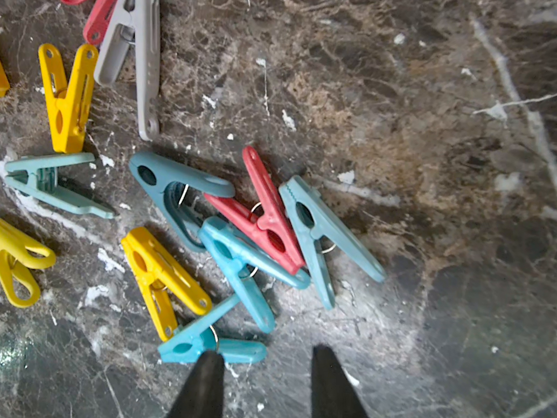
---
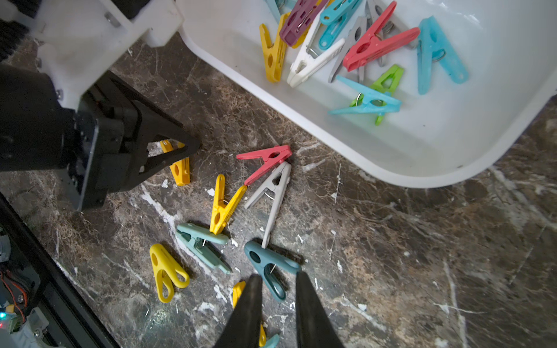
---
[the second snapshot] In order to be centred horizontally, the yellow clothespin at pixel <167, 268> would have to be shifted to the right.
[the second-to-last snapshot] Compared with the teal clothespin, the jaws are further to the right in the image.
